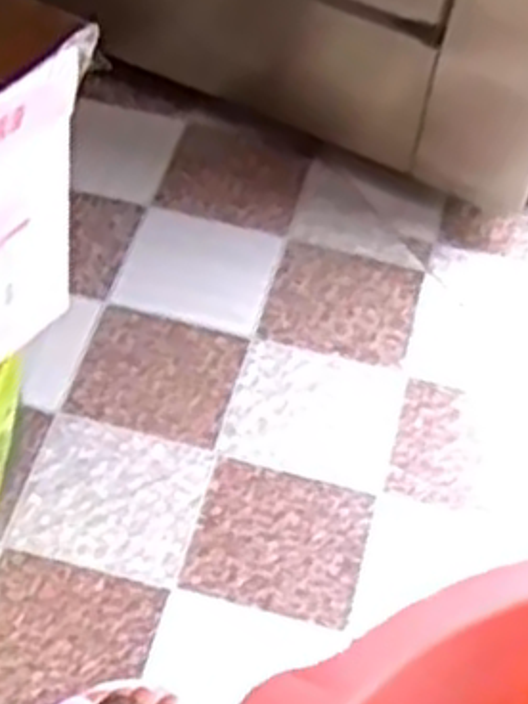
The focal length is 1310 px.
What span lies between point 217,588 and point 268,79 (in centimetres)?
61.3

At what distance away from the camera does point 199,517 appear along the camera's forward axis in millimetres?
1049

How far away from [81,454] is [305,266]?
30.3cm

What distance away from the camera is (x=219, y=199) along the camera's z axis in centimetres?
129.0

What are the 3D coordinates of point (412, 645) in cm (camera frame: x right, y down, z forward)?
(5.2, 10.4, 46.2)

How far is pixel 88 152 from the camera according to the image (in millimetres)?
1303

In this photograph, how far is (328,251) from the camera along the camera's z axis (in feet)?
4.137

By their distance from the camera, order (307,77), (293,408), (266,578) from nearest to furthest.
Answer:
1. (266,578)
2. (293,408)
3. (307,77)

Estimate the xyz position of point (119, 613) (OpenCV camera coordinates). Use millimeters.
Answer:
(-109, 198, 978)

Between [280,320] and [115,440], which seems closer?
[115,440]

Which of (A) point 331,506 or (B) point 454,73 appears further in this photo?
(B) point 454,73

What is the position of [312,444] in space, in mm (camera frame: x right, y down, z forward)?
(41, 79, 1108)

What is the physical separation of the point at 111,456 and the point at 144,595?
0.138 meters

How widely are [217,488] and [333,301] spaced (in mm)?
241

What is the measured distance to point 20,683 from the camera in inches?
36.46

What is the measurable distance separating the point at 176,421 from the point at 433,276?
30.7 cm

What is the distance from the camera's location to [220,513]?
1052 millimetres

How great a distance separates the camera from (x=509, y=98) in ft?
3.889

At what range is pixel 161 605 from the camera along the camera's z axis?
984mm

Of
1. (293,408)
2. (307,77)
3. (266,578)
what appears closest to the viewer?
(266,578)

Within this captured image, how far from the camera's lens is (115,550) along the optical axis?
1.019 meters

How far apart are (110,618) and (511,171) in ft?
1.852

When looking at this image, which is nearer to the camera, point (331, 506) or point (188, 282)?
point (331, 506)
